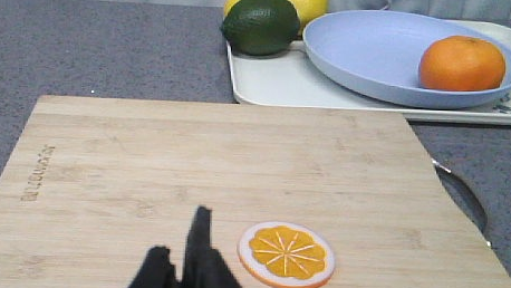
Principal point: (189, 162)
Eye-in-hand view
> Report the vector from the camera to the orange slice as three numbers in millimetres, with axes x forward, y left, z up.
(332, -56, -55)
